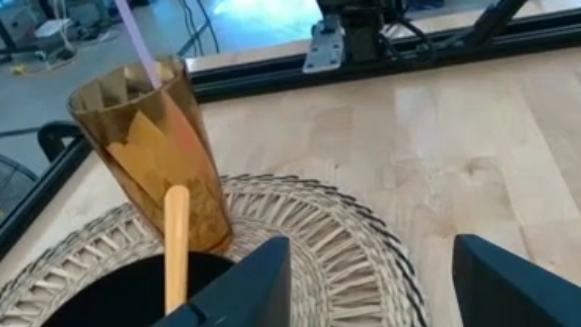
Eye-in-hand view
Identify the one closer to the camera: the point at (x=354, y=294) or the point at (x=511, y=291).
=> point at (x=511, y=291)
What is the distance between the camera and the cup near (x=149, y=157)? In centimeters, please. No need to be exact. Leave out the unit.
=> 37
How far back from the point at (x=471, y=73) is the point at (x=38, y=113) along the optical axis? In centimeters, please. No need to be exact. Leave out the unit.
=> 275
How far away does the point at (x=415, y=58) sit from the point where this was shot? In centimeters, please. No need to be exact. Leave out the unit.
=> 64
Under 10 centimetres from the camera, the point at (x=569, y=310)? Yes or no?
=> yes
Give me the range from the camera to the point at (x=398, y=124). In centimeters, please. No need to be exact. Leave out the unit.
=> 55
